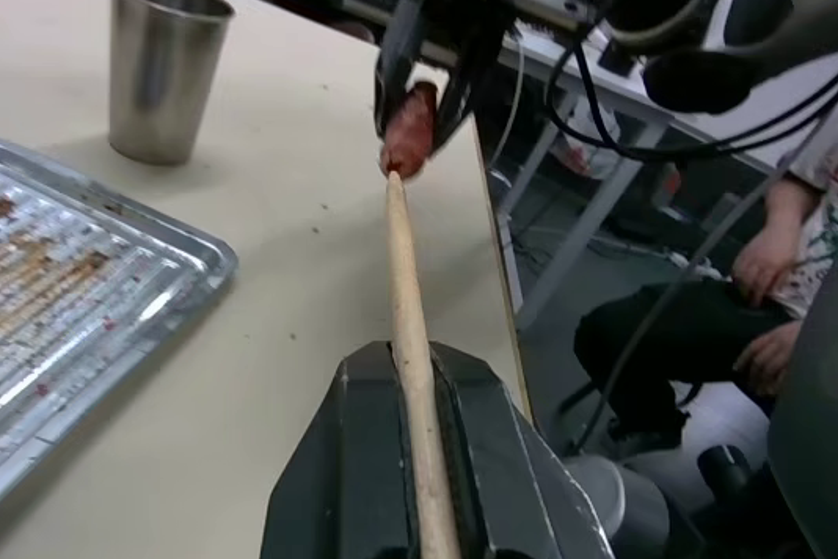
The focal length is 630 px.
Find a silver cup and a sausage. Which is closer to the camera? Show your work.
Silver cup: pixel (167, 27), depth ≈ 29.9 cm
Sausage: pixel (408, 146), depth ≈ 24.4 cm
Compare the depths: 24.4 < 29.9
Closer: sausage
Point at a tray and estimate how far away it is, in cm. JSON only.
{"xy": [21, 286], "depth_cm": 22.8}
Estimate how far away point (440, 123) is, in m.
0.276
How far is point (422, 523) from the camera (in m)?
0.066
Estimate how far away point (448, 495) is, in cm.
6.9
